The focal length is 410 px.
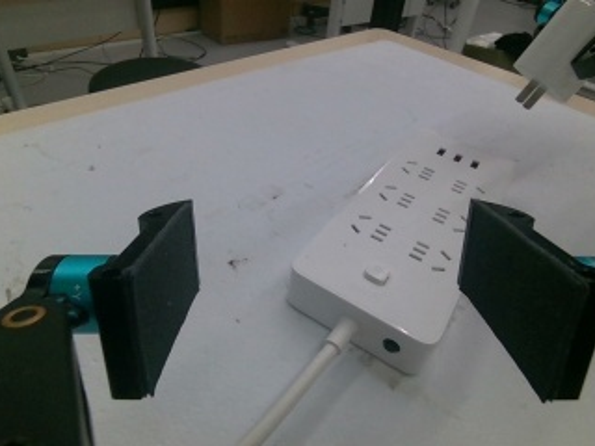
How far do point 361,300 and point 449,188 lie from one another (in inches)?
5.24

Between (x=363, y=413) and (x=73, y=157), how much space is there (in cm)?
29.7

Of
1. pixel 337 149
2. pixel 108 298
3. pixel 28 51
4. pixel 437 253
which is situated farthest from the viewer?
pixel 28 51

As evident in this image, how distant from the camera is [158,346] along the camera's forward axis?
0.266 ft

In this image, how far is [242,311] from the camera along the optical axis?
0.233m

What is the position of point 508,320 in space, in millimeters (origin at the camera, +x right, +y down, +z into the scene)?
(47, 22, 90)

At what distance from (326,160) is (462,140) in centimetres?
15.7

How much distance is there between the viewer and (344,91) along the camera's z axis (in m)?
0.482

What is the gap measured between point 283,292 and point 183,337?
0.064 metres

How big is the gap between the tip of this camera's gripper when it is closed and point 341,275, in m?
0.110

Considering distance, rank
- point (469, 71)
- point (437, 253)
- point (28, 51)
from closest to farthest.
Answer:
point (437, 253) → point (469, 71) → point (28, 51)

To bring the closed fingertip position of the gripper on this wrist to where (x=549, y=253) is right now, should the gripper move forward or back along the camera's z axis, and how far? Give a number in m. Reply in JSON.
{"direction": "back", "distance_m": 0.035}

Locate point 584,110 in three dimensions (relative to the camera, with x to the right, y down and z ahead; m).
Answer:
(0.367, -0.144, 0.515)

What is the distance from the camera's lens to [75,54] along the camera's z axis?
220.8 centimetres

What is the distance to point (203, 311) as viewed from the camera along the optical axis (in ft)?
0.755

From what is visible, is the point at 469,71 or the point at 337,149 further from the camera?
the point at 469,71

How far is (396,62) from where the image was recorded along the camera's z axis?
1.918 feet

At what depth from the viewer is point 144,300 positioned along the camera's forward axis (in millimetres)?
74

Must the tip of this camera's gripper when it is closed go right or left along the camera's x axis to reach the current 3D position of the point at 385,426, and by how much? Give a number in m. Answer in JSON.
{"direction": "right", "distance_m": 0.033}

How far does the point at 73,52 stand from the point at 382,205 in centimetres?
252.0

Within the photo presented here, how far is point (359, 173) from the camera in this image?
352mm

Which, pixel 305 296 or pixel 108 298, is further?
pixel 305 296

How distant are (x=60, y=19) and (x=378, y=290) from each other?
1.842 meters

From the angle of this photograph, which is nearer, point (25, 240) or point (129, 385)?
point (129, 385)

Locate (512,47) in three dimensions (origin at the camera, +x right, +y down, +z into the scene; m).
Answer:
(1.224, -1.001, 2.293)

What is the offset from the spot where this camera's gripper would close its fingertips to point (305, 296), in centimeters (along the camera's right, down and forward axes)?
(-0.4, 3.3, 11.1)

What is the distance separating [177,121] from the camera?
39.2cm
